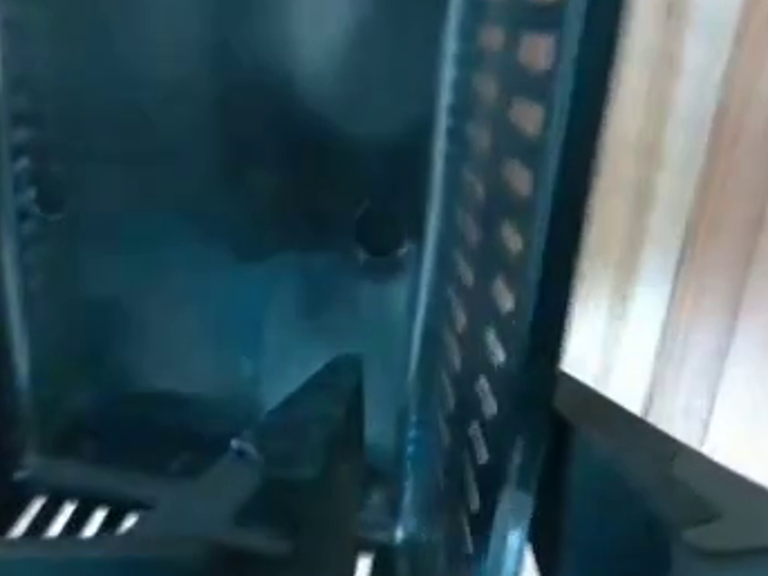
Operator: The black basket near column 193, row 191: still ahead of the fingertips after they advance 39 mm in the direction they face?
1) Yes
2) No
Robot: 2
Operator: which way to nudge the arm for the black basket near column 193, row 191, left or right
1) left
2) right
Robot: 1
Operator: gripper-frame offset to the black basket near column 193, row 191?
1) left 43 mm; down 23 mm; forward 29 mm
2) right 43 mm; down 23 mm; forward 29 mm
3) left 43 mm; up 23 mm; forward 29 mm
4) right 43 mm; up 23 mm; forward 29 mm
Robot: 3
